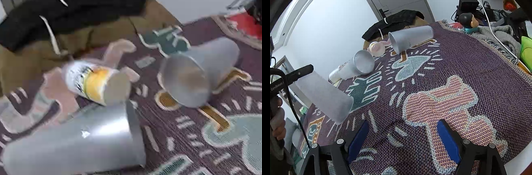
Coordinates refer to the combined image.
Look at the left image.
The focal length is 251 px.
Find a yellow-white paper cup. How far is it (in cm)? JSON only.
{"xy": [99, 82], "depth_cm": 39.0}
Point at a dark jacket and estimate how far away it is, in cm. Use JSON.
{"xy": [72, 10], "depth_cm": 66.6}
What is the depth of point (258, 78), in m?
0.386
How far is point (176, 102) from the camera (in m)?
0.396
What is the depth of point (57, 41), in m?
0.678
